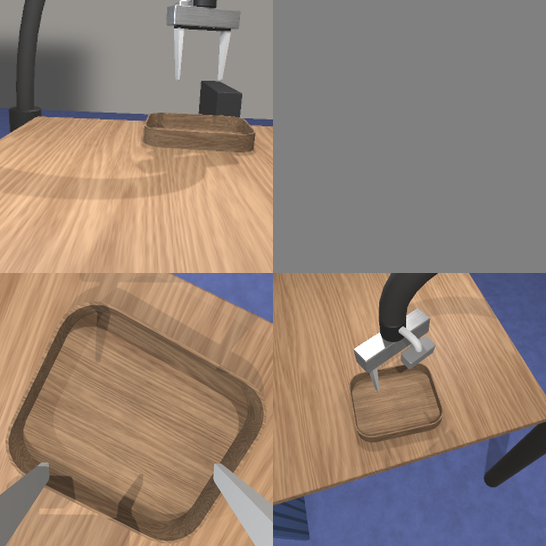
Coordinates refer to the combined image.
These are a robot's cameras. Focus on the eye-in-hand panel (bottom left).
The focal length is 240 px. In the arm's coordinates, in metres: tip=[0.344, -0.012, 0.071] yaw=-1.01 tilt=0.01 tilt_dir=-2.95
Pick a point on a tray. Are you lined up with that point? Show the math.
Tray: at (133, 423)
Going straight down, the gripper lands at: (132, 421)
Offset right in the picture ≈ 0.002 m
Offset up in the picture ≈ -0.001 m
Picture right, in the arm's axes = (cos(yaw), sin(yaw)) = (cos(-1.01), sin(-1.01)) = (0.532, -0.847)
Picture up, in the arm's axes = (-sin(yaw), cos(yaw)) = (0.847, 0.532)
Move = offset right × picture right + offset up × picture up = 0.002 × (0.532, -0.847) + (-0.001) × (0.847, 0.532) = (0.000, -0.002) m
Target = tip + move = (0.344, -0.012) + (0.000, -0.002) = (0.344, -0.014) m
Distance to move = √(0.000² + (-0.002)²) = 0.002 m
Lined up (within 0.02 m)? 0.002 < 0.02, so yes
